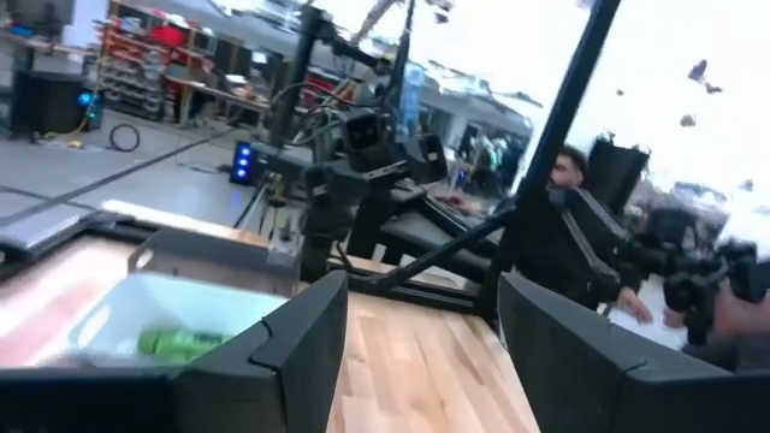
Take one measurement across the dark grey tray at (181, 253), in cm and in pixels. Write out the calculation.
Actual size ≈ 25.1 cm
Edge pixels: (139, 247), (298, 272)
Apparent size = sqrt((298 - 139)^2 + (272 - 247)^2) = 161 px
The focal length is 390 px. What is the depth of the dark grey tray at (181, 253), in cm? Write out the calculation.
Depth = focal length * actual size / apparent size = 390 * 25.1 / 161 = 60.8 cm
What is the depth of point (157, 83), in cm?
432.2
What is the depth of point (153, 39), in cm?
415.9
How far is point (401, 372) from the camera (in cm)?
53.7
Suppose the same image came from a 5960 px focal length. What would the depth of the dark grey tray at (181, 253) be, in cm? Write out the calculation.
Depth = focal length * actual size / apparent size = 5960 * 25.1 / 161 = 929.2 cm
